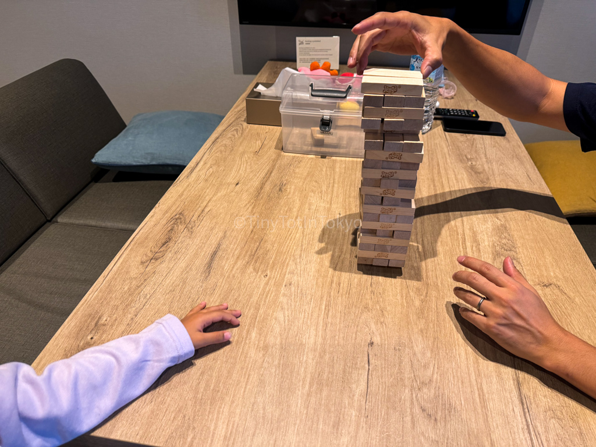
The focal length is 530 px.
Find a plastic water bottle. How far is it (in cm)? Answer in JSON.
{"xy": [428, 91], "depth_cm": 127.3}
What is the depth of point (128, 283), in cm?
87.0
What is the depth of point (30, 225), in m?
1.254
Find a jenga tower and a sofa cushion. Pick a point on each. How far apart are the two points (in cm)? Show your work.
Jenga tower: pixel (390, 163), depth: about 80.7 cm
Sofa cushion: pixel (159, 142), depth: about 142.1 cm
Gap across the image: about 53.1 cm
Depth gap = 142.1 - 80.7 = 61.4 cm
Total distance = sqrt(gap across the image^2 + depth gap^2) = sqrt(53.1^2 + 61.4^2) = 81.2 cm
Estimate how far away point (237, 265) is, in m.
0.899
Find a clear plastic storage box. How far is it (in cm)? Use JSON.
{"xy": [322, 116], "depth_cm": 114.8}
